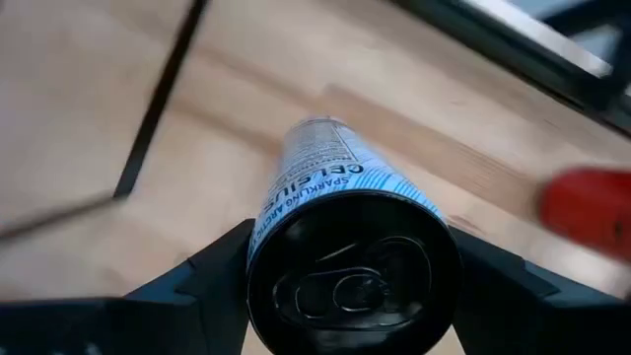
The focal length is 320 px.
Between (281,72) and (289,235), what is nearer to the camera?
(289,235)

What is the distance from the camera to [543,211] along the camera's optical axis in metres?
0.266

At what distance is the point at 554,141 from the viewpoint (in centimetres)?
26.1

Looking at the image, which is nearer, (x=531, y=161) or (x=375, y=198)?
(x=375, y=198)

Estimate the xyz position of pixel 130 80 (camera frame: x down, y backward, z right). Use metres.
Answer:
(-0.071, -0.231, -0.140)

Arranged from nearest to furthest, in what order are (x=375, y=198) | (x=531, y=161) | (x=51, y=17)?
(x=375, y=198)
(x=51, y=17)
(x=531, y=161)

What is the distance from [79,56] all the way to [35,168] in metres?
0.090

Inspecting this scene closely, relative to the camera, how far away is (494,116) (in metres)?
0.254

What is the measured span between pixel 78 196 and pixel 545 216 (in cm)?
37.5

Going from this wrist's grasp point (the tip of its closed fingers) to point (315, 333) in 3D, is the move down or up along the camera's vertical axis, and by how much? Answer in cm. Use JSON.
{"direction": "down", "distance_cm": 2.0}

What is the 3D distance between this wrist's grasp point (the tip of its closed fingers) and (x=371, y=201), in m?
0.037

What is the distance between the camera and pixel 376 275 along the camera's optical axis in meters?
0.079

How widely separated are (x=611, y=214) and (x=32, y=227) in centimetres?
41.6

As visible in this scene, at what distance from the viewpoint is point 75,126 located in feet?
0.766

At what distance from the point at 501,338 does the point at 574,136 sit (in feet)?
0.866

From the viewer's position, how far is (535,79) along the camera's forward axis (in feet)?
0.804

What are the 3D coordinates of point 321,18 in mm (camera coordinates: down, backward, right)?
(-117, -234, 0)

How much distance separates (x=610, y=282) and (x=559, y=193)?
0.112 metres

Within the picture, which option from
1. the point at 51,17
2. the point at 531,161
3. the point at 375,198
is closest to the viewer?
the point at 375,198

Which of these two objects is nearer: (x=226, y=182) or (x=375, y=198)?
(x=375, y=198)

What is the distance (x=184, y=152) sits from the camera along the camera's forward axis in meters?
0.242

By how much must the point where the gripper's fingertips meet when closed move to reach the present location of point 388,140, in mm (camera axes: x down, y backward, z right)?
(-47, -142, 42)

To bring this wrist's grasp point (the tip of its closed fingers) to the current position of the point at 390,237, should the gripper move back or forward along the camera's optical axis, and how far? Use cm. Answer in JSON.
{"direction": "back", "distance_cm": 3.2}

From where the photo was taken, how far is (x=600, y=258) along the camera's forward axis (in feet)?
0.920

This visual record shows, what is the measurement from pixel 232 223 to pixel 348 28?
17.4 centimetres

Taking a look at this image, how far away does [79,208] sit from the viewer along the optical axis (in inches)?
9.56

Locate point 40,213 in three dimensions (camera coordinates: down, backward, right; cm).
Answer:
(2.8, -24.1, -21.5)
